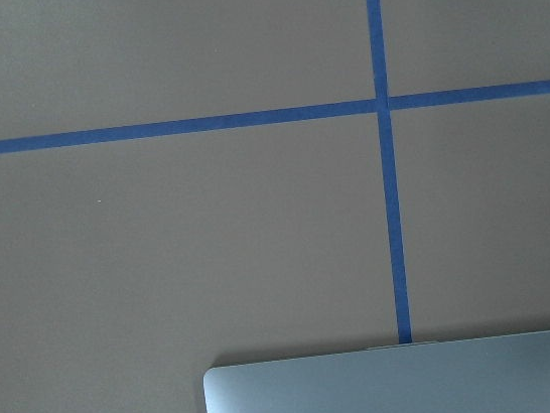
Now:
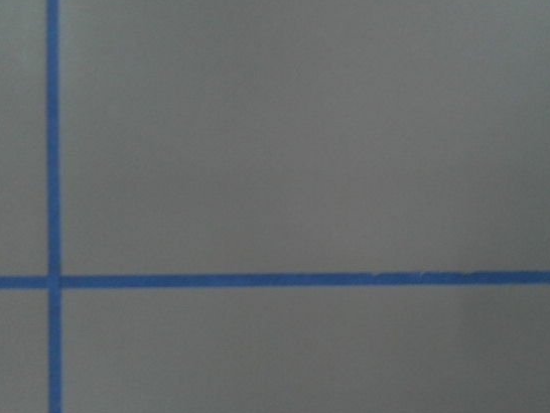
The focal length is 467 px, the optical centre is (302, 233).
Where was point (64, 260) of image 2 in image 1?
[388, 82]
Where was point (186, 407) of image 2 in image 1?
[521, 211]
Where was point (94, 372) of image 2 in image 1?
[428, 187]
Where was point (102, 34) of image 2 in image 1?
out of view
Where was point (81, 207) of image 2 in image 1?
[399, 26]
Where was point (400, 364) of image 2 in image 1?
out of view
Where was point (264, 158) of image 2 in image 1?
out of view
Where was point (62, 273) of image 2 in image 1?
[388, 95]
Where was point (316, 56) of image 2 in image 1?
out of view
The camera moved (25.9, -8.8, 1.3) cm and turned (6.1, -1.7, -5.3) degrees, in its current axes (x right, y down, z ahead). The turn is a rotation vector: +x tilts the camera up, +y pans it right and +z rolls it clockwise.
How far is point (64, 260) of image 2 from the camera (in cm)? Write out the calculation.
Match in image 1: (388, 82)
Lens distortion: small
Corrected for the turn = (388, 82) rotated by (-6.1, 1.7, 5.3) degrees = (411, 143)
Disparity in x = 411 - 64 = 347 px
Pixels from centre = 411 - 302 = 109 px
Depth = (focal length * move right - pixels from centre * move ahead) / disparity = (467 * 25.9 - 109 * 1.3) / 347 = (12095.3 - 141.7) / 347 = 11953.6 / 347 = 34.4 cm
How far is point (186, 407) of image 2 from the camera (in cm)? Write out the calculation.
Match in image 1: (521, 211)
Lens distortion: small
Corrected for the turn = (521, 211) rotated by (-6.1, 1.7, 5.3) degrees = (538, 282)
Disparity in x = 538 - 186 = 352 px
Pixels from centre = 538 - 302 = 236 px
Depth = (focal length * move right - pixels from centre * move ahead) / disparity = (467 * 25.9 - 236 * 1.3) / 352 = (12095.3 - 306.8) / 352 = 11788.5 / 352 = 33.5 cm
